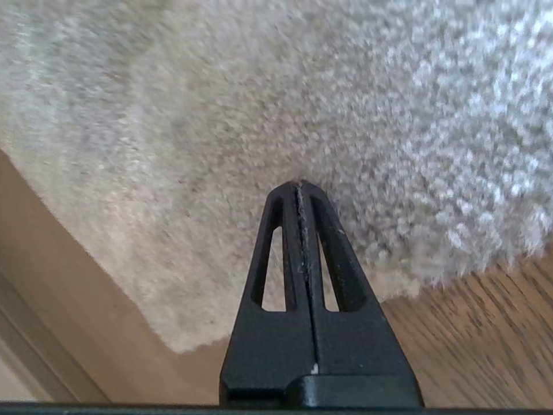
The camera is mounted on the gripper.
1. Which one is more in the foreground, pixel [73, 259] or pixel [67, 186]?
pixel [67, 186]
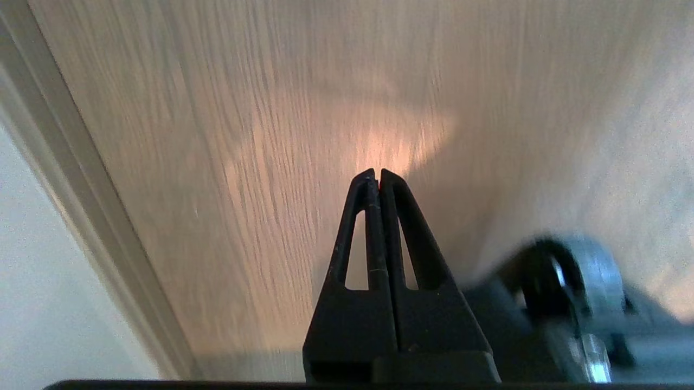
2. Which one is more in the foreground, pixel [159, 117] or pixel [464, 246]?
pixel [159, 117]
